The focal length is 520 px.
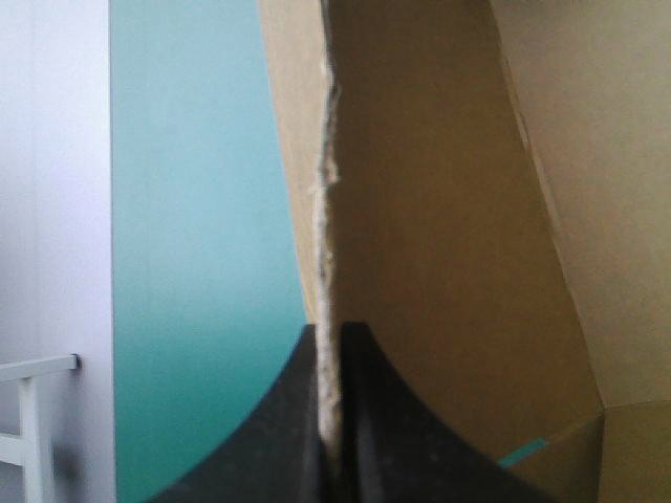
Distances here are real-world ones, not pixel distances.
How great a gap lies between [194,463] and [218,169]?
246mm

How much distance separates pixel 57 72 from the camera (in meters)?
1.691

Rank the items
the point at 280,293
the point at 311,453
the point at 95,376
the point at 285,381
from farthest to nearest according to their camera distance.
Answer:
1. the point at 95,376
2. the point at 280,293
3. the point at 285,381
4. the point at 311,453

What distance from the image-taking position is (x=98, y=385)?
1464 millimetres

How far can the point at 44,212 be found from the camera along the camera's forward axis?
167.8cm

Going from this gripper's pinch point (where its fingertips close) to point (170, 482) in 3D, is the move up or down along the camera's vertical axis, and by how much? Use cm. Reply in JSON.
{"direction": "down", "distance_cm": 18.8}

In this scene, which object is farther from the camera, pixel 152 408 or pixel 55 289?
pixel 55 289

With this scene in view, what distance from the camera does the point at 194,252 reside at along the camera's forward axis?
17.64 inches

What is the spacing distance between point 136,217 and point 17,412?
149.6 centimetres

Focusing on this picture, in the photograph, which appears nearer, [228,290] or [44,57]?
[228,290]

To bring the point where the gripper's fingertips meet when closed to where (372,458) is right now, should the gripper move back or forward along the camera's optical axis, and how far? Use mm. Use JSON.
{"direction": "back", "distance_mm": 53}

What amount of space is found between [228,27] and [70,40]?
1.500 metres

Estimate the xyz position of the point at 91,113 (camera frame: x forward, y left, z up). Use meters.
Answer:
(1.592, 0.729, 0.342)

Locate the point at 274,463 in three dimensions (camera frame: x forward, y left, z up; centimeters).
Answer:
(6.6, 0.7, -3.0)

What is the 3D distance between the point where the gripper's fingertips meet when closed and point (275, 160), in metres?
0.299

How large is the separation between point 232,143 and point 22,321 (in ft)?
5.330

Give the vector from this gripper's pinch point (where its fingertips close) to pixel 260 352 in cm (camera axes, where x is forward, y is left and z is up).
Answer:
(28.5, 5.7, -6.8)

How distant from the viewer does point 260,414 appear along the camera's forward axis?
0.263 feet

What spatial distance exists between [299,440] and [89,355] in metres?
1.610

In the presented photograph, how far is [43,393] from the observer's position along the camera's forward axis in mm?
1521

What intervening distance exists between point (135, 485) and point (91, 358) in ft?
3.748

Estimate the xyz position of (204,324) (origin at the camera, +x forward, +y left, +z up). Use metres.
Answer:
(0.438, 0.106, -0.083)

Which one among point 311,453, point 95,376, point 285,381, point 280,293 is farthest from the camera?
point 95,376

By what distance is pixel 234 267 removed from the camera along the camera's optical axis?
42.4cm

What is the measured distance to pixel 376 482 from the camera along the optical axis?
61 millimetres

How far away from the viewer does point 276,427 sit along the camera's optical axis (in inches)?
3.00

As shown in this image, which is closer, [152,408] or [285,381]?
[285,381]
